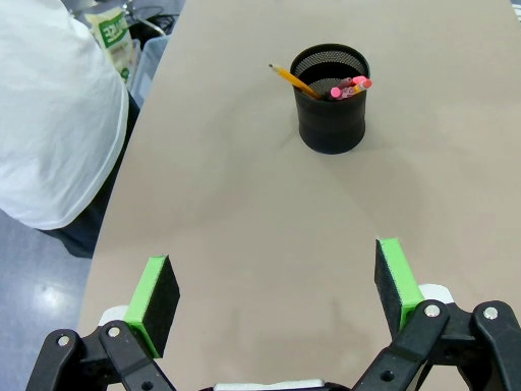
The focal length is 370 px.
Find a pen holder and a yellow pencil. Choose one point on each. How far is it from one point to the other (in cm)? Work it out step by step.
Pen holder: pixel (332, 125), depth ≈ 38.7 cm
Yellow pencil: pixel (286, 74), depth ≈ 36.0 cm
Offset across the image ≈ 6.9 cm
Depth offset = 38.7 − 36.0 = 2.7 cm
Distance = √(offset across the image² + depth offset²) = √(6.9² + 2.7²) = 7.4 cm
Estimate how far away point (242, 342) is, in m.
0.34
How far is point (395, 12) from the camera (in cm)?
54.1
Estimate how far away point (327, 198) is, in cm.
40.7
